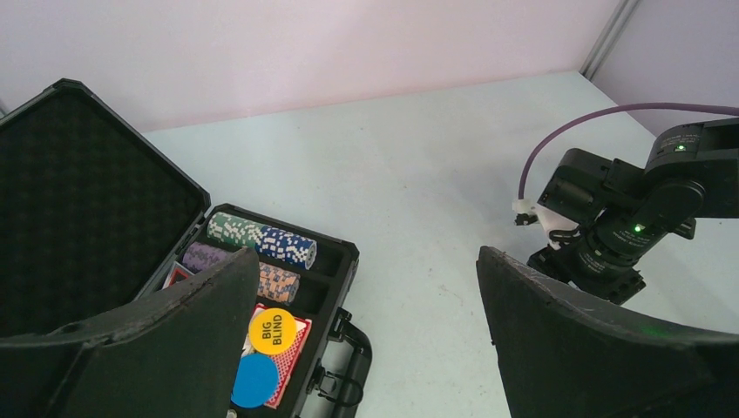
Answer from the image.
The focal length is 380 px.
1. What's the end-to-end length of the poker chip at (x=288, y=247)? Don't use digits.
seven centimetres
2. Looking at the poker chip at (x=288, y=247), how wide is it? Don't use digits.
three centimetres
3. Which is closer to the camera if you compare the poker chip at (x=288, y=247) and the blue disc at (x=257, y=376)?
the blue disc
